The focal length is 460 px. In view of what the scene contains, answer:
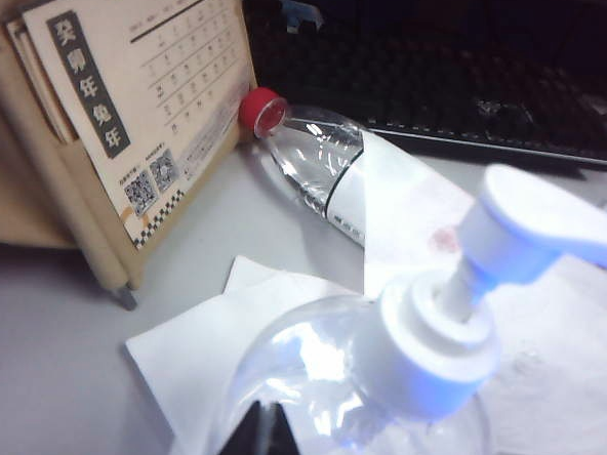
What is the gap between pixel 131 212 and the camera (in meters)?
0.227

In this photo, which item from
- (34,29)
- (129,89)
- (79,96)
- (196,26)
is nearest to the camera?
(34,29)

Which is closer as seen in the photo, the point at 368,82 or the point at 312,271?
the point at 312,271

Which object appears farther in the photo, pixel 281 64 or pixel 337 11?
pixel 337 11

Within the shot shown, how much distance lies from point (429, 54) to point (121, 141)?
353 millimetres

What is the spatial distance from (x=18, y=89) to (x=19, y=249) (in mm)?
112

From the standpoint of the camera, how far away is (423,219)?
0.265 m

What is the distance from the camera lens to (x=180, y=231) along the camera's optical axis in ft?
0.934

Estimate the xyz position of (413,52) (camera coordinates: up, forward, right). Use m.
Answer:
(0.174, 0.462, 0.110)

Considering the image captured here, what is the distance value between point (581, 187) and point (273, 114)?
1.025 feet

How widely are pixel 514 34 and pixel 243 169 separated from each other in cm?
41.0

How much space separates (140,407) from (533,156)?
0.386 metres

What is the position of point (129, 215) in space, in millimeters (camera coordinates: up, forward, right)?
(6, 225, -83)

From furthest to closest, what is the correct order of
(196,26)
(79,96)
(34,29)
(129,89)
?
1. (196,26)
2. (129,89)
3. (79,96)
4. (34,29)

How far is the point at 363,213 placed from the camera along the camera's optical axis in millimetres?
276

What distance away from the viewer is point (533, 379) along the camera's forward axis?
25.2 centimetres

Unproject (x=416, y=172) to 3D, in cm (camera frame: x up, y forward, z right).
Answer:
(3.3, 27.8, 6.8)

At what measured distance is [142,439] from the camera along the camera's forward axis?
0.195 m

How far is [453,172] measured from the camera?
1.341 ft

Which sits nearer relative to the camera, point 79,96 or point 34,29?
point 34,29

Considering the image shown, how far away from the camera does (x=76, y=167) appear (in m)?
0.193

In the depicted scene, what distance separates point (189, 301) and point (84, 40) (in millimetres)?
132

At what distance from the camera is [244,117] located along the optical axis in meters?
0.329
